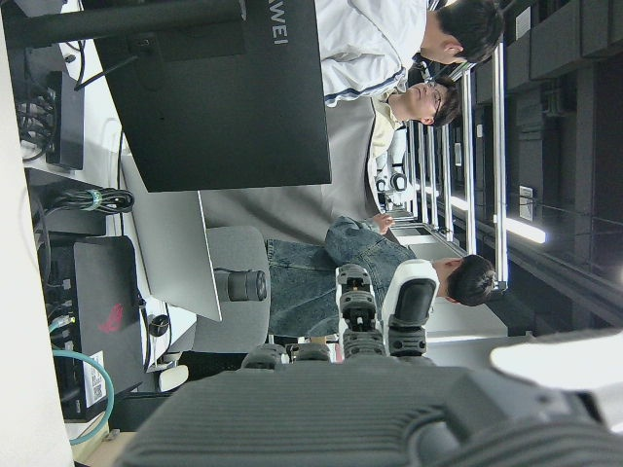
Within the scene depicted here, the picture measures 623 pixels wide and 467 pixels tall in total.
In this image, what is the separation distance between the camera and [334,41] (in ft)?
4.022

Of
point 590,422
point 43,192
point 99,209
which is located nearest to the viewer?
point 590,422

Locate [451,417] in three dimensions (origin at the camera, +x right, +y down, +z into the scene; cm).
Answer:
(2.4, 3.1, 7.8)

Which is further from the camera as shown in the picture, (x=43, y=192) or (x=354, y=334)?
(x=43, y=192)

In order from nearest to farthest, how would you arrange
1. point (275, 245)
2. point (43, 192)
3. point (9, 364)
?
point (9, 364)
point (43, 192)
point (275, 245)

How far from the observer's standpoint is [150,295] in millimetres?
915

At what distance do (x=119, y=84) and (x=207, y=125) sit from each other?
0.468ft

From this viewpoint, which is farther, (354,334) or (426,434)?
(354,334)

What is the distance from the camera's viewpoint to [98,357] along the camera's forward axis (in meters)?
0.688

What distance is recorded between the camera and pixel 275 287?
1.520 meters

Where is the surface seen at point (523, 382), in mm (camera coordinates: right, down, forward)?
(36, 25, 78)

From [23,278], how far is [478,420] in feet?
1.884

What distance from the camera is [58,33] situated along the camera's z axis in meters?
0.545

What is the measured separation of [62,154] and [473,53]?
115.4 cm

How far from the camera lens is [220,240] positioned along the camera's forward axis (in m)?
1.333

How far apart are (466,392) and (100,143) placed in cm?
85.5

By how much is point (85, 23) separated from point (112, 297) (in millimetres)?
411

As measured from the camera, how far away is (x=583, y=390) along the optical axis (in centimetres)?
8.1

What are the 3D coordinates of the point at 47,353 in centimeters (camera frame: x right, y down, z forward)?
(-31.5, 13.9, 53.4)

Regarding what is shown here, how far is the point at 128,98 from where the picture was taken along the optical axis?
0.684 meters

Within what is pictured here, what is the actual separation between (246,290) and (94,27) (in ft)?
1.991

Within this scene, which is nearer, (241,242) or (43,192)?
(43,192)

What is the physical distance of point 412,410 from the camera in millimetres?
86
